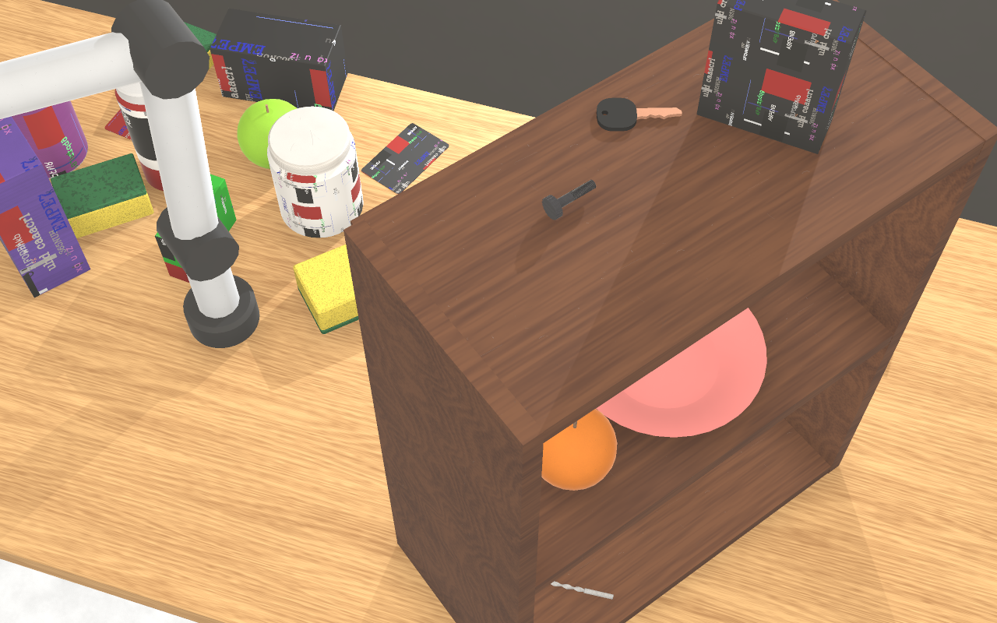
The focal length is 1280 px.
Estimate the camera's range to the bolt at (x=557, y=204). 73.8cm
Estimate the camera's range to the card at (x=405, y=158). 136.8cm
Estimate the camera's range to the jar at (x=315, y=171). 122.3cm
Estimate the camera's range to point (x=834, y=229). 74.4cm
Estimate the camera's range to point (x=775, y=381). 94.3cm
